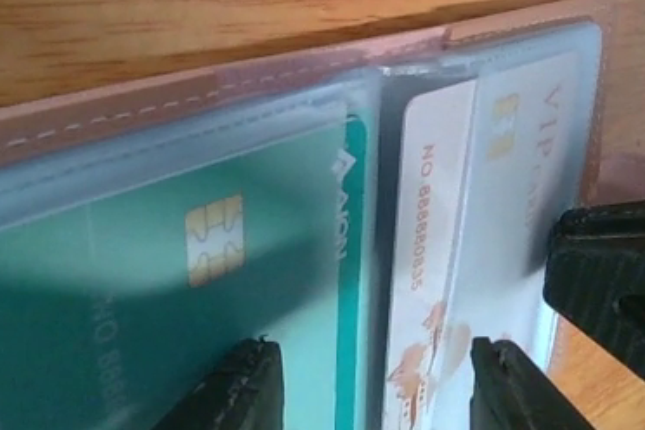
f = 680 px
The correct sideways move for the gripper to line up with the card holder at (44, 264) is to the left.
Horizontal side of the fingertips where the teal-green card appears: left
